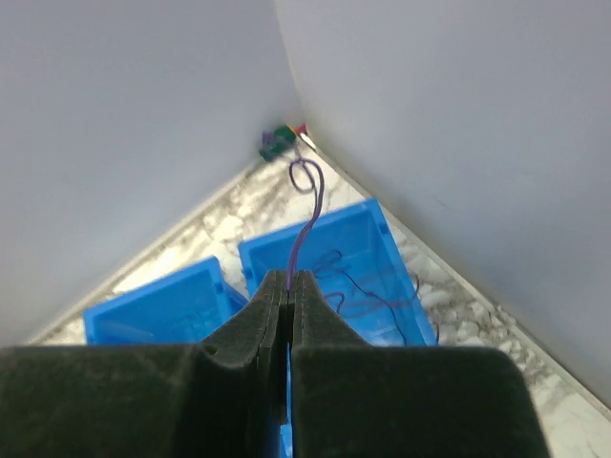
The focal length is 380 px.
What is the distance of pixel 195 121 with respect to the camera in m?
0.449

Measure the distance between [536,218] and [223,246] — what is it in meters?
0.372

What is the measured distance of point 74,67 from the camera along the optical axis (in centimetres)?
32.4

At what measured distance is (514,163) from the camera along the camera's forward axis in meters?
0.282

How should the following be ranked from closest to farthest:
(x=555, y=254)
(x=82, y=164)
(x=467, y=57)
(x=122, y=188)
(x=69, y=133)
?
(x=467, y=57), (x=555, y=254), (x=69, y=133), (x=82, y=164), (x=122, y=188)

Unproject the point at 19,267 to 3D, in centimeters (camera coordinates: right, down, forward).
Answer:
(-33.3, 4.2, 42.8)

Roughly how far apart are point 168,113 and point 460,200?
328 millimetres

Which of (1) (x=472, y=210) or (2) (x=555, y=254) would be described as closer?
(2) (x=555, y=254)

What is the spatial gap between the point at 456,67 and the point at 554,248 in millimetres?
170

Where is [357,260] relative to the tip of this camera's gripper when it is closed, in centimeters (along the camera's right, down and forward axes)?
(6.8, 1.7, 32.4)

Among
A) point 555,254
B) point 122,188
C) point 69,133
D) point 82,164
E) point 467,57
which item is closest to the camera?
point 467,57

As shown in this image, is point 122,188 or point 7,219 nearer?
point 7,219

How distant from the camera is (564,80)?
0.208 metres

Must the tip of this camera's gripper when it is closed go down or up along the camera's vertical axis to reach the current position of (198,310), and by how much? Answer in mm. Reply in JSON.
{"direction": "down", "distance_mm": 79}

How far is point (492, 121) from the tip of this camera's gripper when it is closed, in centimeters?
21.2

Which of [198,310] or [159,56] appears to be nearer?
[159,56]

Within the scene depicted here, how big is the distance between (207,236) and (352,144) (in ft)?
0.778

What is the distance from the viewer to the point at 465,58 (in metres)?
0.253

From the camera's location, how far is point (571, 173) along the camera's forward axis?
24.6 cm

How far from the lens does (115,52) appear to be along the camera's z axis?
33.8 centimetres

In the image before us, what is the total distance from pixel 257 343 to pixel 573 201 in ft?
0.890

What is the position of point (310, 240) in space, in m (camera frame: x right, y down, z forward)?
(0.003, 0.011, 0.405)

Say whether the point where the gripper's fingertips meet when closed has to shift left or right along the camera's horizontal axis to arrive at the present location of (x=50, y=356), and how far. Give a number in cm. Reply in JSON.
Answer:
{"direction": "left", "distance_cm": 1.7}

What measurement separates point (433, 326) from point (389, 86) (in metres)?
0.270

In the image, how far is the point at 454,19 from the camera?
0.238m

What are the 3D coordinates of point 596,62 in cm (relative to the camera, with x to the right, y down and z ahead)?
(14.7, -8.6, 18.9)

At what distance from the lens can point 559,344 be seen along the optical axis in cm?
39.1
